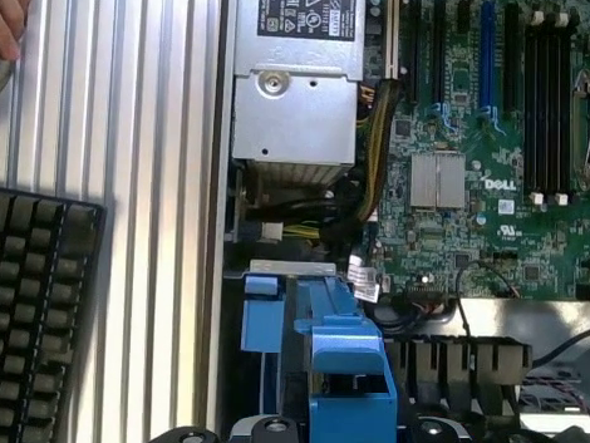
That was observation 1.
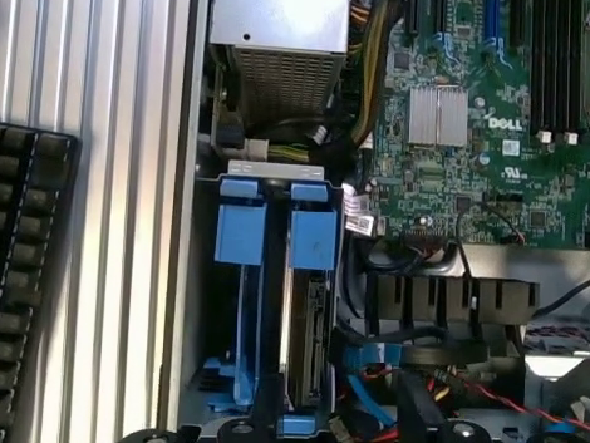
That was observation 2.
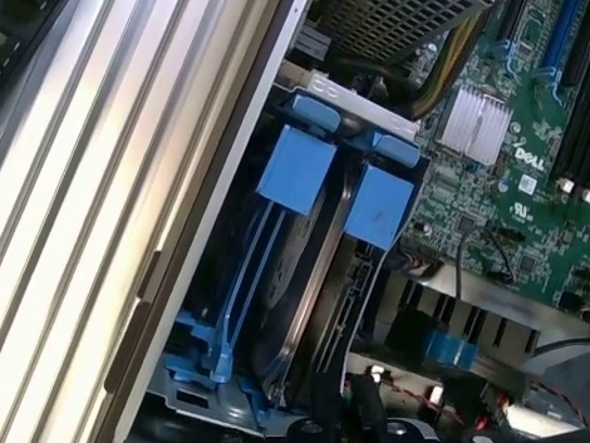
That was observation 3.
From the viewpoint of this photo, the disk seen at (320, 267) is 7.1 in away.
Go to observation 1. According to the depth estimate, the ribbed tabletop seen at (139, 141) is 16.1 in from the camera.
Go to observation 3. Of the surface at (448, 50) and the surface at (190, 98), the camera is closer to the surface at (448, 50).
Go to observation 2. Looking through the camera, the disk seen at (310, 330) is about 9.1 in away.
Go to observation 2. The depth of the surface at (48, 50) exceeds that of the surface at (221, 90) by 5.3 in.
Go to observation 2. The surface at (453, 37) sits 14.4 in from the camera.
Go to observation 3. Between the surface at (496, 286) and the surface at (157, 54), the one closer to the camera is the surface at (157, 54).
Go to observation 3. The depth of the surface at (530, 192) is 13.6 in.
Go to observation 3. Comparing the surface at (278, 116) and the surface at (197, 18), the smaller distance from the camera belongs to the surface at (278, 116).
